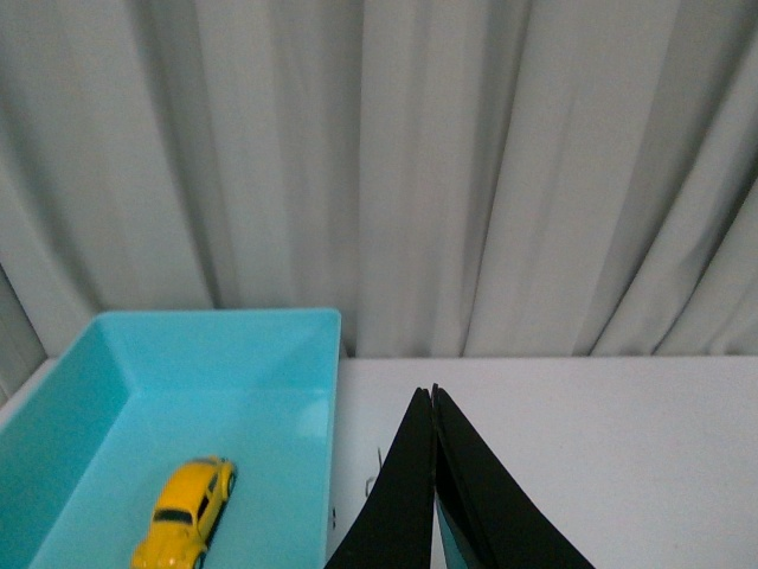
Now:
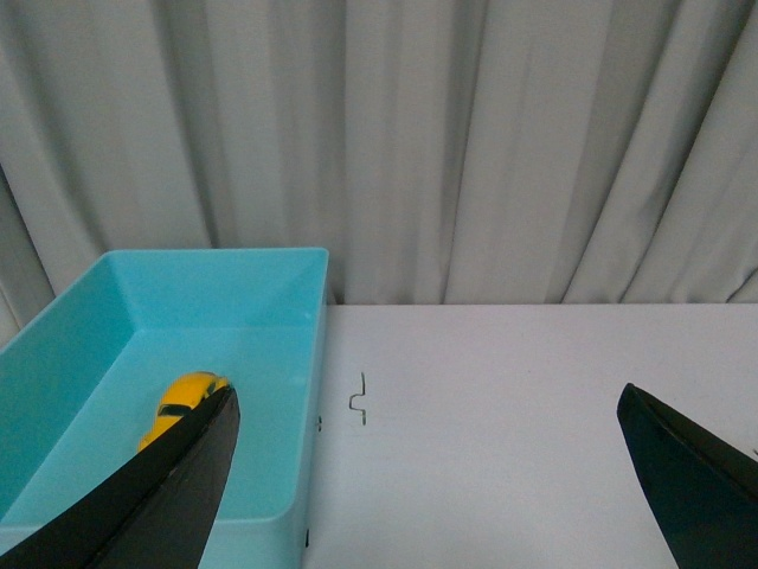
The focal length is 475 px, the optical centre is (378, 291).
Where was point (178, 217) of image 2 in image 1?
[175, 273]
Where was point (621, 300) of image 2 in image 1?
[655, 352]
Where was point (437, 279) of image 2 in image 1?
[458, 331]
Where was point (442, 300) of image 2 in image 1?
[461, 353]
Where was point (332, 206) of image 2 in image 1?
[344, 259]
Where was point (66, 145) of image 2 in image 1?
[50, 199]
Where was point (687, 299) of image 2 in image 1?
[727, 350]
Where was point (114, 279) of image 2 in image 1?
[105, 342]
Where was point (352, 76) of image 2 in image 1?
[368, 126]
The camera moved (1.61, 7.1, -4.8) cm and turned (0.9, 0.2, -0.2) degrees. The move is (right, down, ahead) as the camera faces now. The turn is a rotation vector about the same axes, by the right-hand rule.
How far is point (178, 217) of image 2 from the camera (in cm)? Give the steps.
Same point in image 1: (175, 273)
Lens distortion: small
Corrected for the turn = (175, 273) rotated by (-0.9, -0.2, 0.2) degrees = (173, 280)
Parallax in y = 280 - 217 = 63 px
Pixels from centre = 280 - 291 = -11 px
Depth = (focal length · move down - pixels from centre · move ahead) / parallax = (475 · 7.1 - (-11) · (-4.8)) / 63 = (3372.5 - 52.8) / 63 = 3319.7 / 63 = 52.7 cm
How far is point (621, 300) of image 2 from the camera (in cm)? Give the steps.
Same point in image 1: (655, 352)
Lens distortion: small
Corrected for the turn = (655, 352) rotated by (-0.9, -0.2, 0.2) degrees = (653, 360)
Parallax in y = 360 - 300 = 60 px
Pixels from centre = 360 - 291 = 69 px
Depth = (focal length · move down - pixels from centre · move ahead) / parallax = (475 · 7.1 - 69 · (-4.8)) / 60 = (3372.5 - (-331.2)) / 60 = 3703.7 / 60 = 61.7 cm
